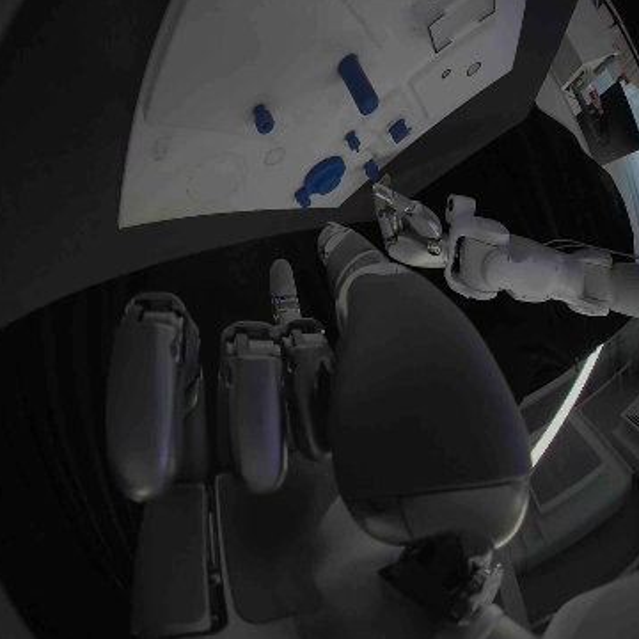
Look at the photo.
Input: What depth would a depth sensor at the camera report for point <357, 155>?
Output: ~301 millimetres
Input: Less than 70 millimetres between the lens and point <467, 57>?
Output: no
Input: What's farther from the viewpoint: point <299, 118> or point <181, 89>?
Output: point <299, 118>
